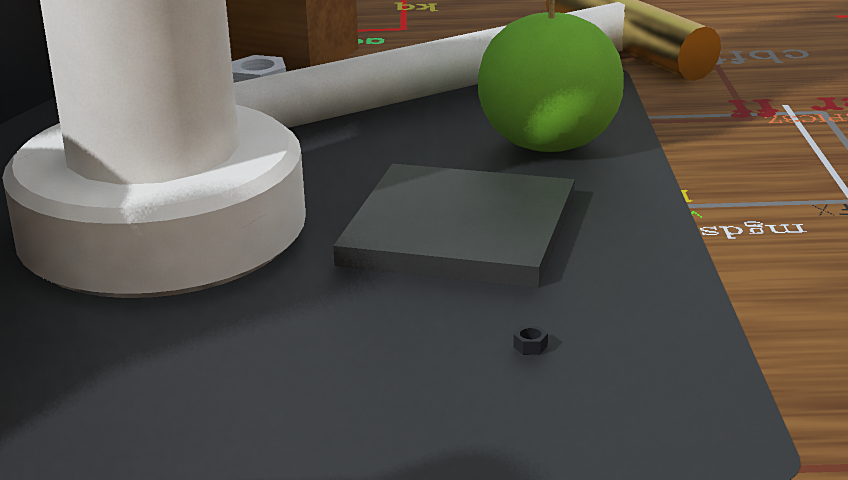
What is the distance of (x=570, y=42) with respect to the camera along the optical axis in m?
0.534

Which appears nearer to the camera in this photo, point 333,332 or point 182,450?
point 182,450

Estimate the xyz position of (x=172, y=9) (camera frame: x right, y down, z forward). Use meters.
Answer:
(-0.084, -0.077, 0.440)

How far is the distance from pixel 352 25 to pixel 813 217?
0.279 m

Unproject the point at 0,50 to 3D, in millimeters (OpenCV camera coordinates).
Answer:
(-194, -87, 604)

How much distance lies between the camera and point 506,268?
46.0 cm

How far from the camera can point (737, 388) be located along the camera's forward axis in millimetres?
401

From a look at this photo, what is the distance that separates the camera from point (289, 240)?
1.591 feet

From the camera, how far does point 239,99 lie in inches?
22.49

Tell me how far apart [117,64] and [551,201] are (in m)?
0.169

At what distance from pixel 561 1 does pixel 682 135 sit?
0.153 meters

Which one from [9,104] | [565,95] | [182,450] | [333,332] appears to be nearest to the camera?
[182,450]

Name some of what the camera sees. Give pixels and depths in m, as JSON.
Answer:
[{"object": "tile", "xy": [458, 225], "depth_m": 0.487}]

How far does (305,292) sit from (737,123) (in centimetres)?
23.4

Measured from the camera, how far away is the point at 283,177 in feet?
1.553

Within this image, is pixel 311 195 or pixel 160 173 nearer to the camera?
pixel 160 173

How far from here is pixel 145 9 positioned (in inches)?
17.13

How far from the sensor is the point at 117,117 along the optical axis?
1.479 ft
